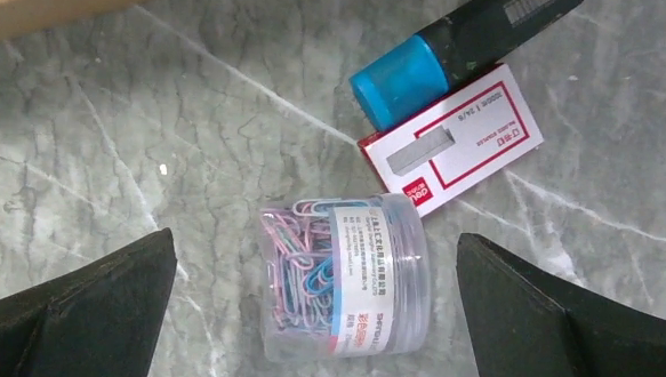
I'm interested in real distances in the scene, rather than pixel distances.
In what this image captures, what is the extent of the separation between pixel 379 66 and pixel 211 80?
67 mm

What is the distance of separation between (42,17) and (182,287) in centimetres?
11.3

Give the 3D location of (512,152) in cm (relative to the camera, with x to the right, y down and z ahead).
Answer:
(7.5, -1.5, 20.6)

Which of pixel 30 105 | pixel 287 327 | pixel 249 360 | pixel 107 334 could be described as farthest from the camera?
pixel 249 360

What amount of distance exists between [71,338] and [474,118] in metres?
0.162

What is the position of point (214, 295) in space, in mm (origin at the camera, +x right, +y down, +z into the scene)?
(-50, 45, 210)

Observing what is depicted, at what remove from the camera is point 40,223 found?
0.196 meters

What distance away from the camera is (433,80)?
0.195m

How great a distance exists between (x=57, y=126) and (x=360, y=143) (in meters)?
0.120

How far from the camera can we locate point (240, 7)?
196 mm

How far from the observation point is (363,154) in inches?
8.09

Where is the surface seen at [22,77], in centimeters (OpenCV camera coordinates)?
(-11.9, -4.2, 18.8)

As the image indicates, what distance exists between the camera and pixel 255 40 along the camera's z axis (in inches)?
7.83

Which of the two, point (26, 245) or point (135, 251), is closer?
point (135, 251)

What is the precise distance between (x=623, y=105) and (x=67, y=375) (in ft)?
0.782

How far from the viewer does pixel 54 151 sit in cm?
19.3

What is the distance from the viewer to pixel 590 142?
0.741ft

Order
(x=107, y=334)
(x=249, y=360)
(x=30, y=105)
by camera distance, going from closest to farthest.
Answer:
(x=107, y=334) < (x=30, y=105) < (x=249, y=360)

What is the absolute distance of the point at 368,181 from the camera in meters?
0.213

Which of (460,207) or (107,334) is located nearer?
(107,334)

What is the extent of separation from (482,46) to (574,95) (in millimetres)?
57

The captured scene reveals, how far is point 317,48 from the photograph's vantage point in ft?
0.665
